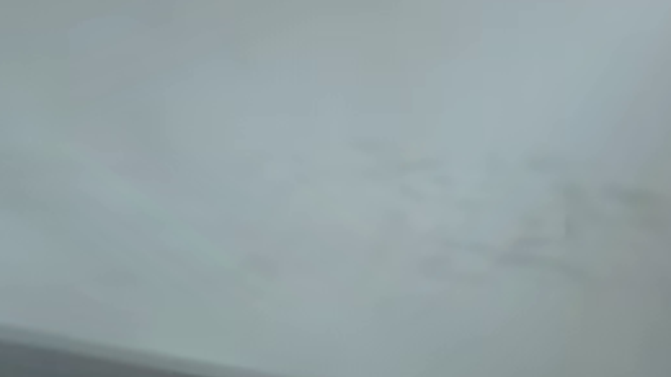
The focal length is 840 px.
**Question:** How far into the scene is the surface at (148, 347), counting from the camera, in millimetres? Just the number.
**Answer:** 711

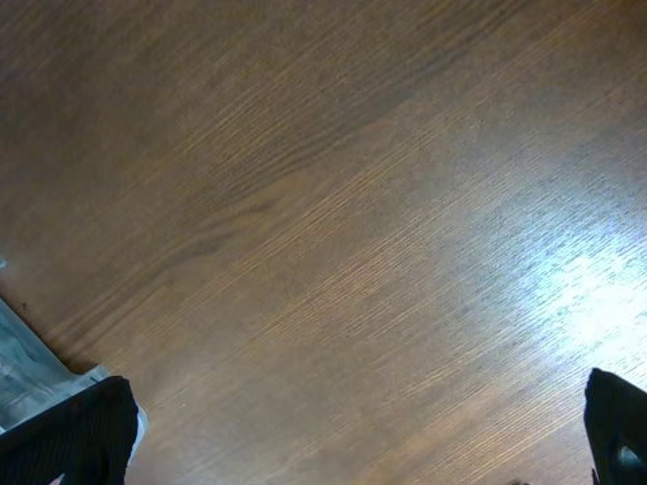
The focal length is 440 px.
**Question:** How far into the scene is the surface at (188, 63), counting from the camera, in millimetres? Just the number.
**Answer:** 305

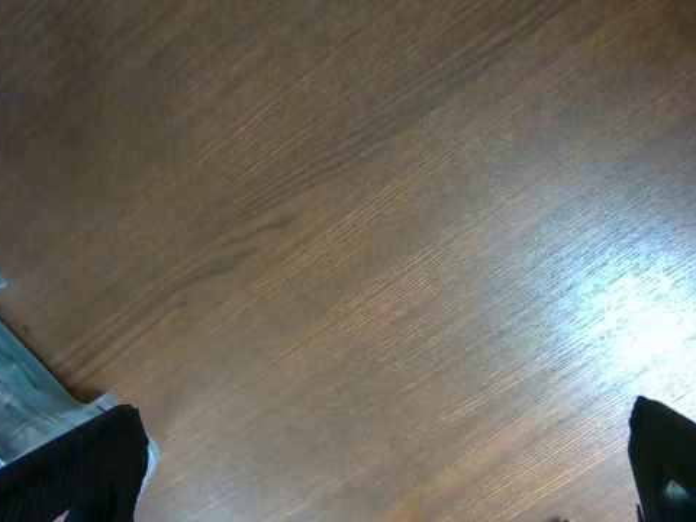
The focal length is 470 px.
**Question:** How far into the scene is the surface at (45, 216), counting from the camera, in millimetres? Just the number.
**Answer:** 334

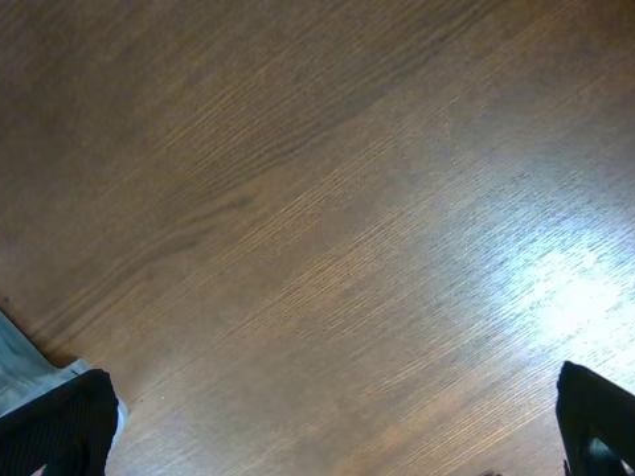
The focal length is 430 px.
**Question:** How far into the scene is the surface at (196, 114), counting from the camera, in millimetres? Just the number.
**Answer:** 309

